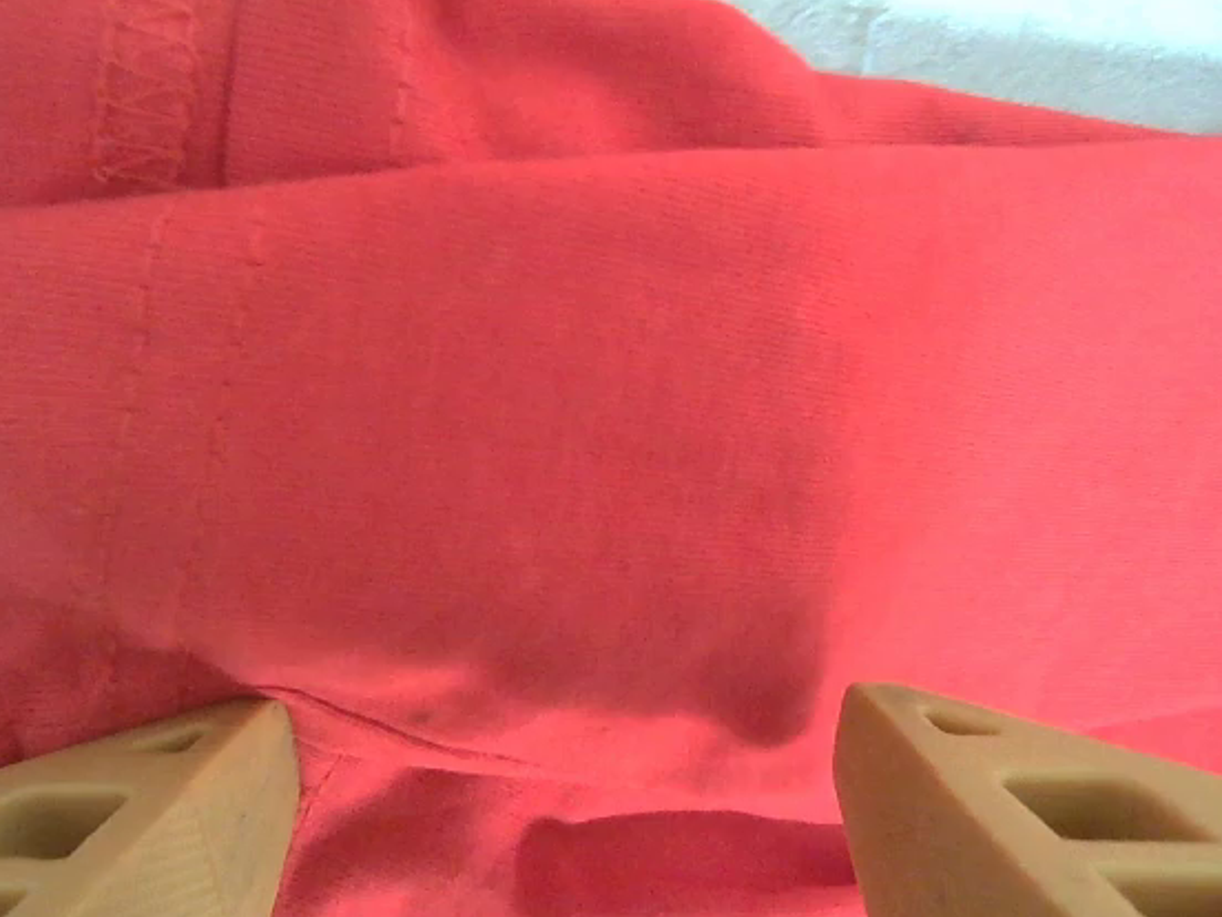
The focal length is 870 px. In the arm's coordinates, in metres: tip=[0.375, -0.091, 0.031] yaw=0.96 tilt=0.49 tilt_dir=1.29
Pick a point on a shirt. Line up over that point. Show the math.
Shirt: at (581, 328)
Going straight down, the gripper lands at: (556, 725)
Error right in the image ≈ 0.003 m
Error up in the image ≈ 0.043 m
Image right, in the arm's axes = (cos(yaw), sin(yaw)) = (cos(0.96), sin(0.96)) = (0.574, 0.819)
Image up, in the arm's axes = (-sin(yaw), cos(yaw)) = (-0.819, 0.574)
Move = error right × image right + error up × image up = 0.003 × (0.574, 0.819) + 0.043 × (-0.819, 0.574) = (-0.033, 0.027) m
New position = tip + move = (0.375, -0.091) + (-0.033, 0.027) = (0.342, -0.064) m
Length of the move = √((-0.033)² + 0.027²) = 0.043 m
Lined up to begin with (within 0.02 m)? 0.043 ≥ 0.02, so no
